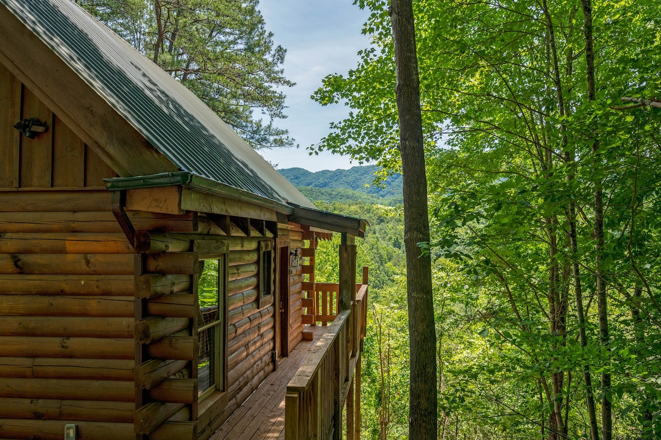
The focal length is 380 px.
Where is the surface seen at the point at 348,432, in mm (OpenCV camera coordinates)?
(405, 4797, 8695)

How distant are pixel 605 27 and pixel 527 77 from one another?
1.59 meters

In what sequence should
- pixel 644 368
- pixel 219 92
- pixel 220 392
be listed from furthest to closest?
1. pixel 219 92
2. pixel 220 392
3. pixel 644 368

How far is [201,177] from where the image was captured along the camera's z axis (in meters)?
3.12

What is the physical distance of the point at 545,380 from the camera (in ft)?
25.4

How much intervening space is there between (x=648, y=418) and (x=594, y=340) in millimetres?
3819

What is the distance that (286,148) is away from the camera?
2014 cm

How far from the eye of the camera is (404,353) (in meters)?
19.2

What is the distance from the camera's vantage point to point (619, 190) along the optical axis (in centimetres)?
483

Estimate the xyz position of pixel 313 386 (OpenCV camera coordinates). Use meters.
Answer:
(-0.14, 1.42, 3.27)

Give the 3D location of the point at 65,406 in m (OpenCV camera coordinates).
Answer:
(-2.66, 1.87, 3.86)

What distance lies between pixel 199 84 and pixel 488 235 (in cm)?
1545

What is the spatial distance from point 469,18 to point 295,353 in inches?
276

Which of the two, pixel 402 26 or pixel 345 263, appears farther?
pixel 345 263

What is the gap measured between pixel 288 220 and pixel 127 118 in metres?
3.59

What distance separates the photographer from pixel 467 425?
56.0 feet

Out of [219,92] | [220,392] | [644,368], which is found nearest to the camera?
[644,368]

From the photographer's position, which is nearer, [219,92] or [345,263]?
[345,263]

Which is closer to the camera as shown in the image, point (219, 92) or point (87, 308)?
point (87, 308)

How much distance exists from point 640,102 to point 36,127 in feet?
20.3

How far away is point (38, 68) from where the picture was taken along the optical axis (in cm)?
370

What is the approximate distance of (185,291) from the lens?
165 inches

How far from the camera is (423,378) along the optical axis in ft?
15.8
